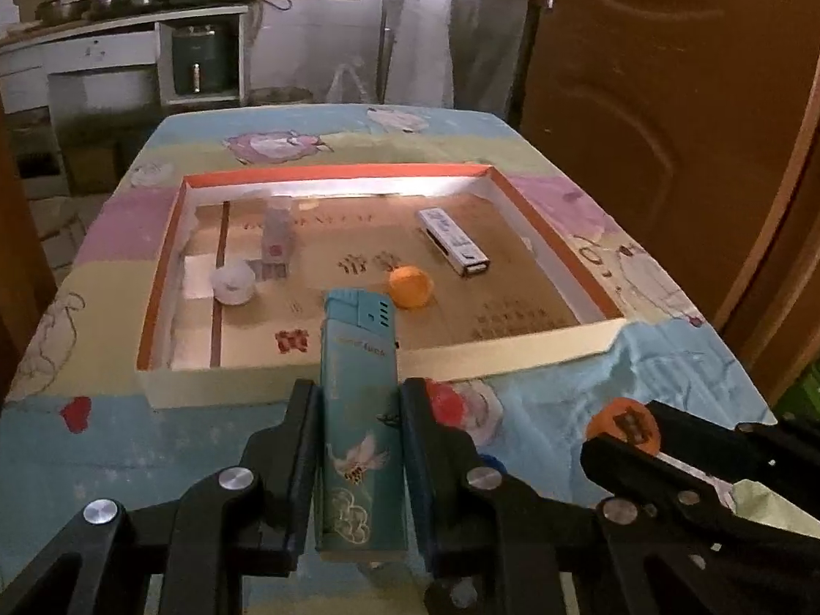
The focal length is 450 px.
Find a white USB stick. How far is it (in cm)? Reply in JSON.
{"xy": [453, 242], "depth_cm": 34.5}
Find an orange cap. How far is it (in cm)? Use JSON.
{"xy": [411, 286], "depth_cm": 30.6}
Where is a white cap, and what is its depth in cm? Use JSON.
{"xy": [233, 282], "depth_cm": 29.5}
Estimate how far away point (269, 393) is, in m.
0.233
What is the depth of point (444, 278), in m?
0.332
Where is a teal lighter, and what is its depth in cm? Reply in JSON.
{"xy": [360, 409], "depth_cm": 11.8}
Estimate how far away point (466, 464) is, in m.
0.083
